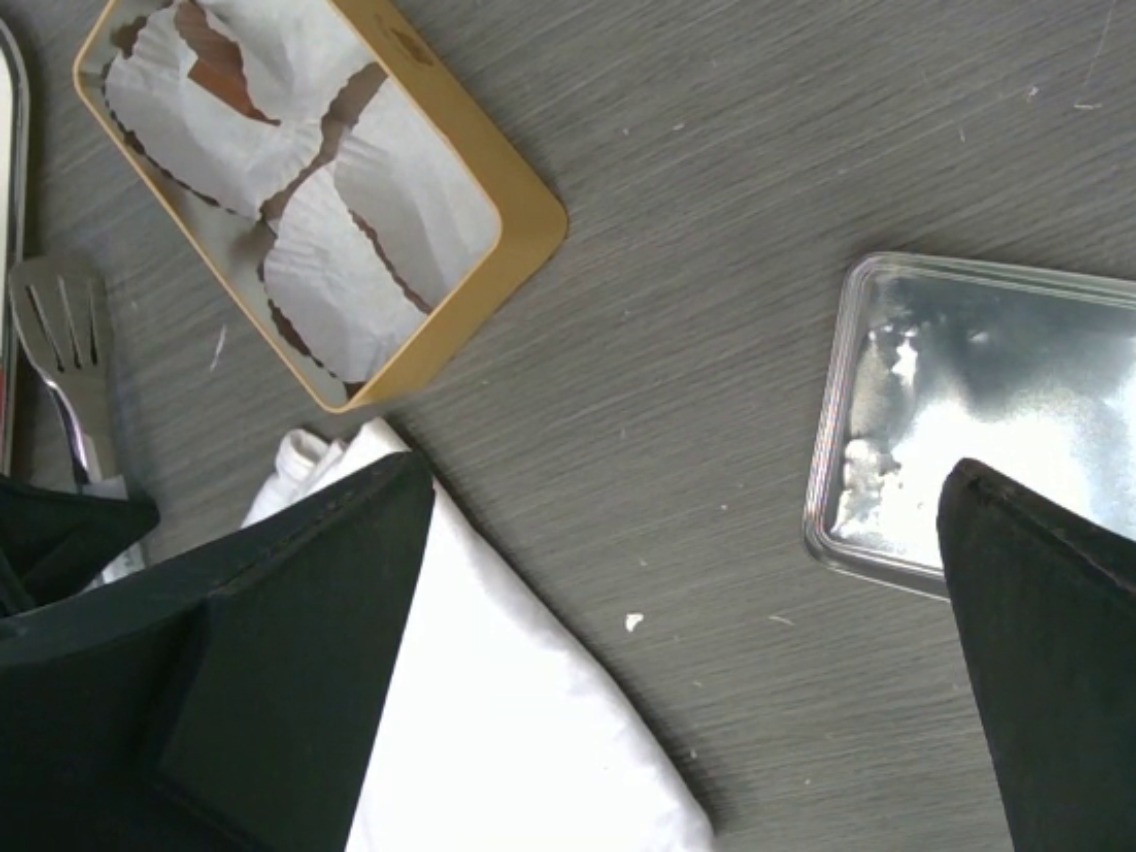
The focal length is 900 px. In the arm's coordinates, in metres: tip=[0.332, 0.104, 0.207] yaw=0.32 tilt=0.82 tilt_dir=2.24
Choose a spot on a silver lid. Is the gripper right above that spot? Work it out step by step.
Silver lid: pixel (1130, 419)
Where the gripper would land: (862, 358)
Gap right in the picture ≈ 0.092 m
Gap up in the picture ≈ -0.018 m
Picture right, in the arm's axes = (cos(yaw), sin(yaw)) = (cos(0.32), sin(0.32)) = (0.949, 0.315)
Picture up, in the arm's axes = (-sin(yaw), cos(yaw)) = (-0.315, 0.949)
Move = gap right * picture right + gap up * picture up = 0.092 * (0.949, 0.315) + (-0.018) * (-0.315, 0.949) = (0.093, 0.012) m
Target = tip + move = (0.332, 0.104) + (0.093, 0.012) = (0.425, 0.116) m
Distance to move = sqrt(0.093^2 + 0.012^2) = 0.094 m
Lined up (within 0.02 m)? 0.094 >= 0.02, so no
